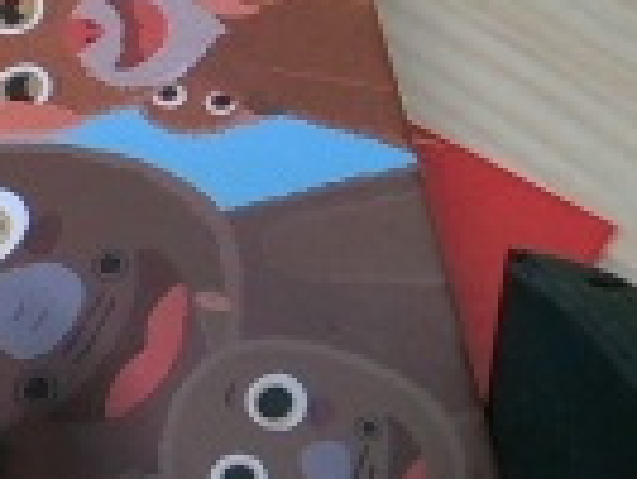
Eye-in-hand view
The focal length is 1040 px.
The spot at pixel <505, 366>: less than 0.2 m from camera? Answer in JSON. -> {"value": true}
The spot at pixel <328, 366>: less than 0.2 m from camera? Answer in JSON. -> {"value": true}
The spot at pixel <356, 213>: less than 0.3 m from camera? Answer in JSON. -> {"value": true}
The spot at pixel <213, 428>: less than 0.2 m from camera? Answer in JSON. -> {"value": true}
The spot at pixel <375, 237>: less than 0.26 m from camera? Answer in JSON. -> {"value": true}
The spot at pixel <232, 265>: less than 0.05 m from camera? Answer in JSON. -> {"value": false}
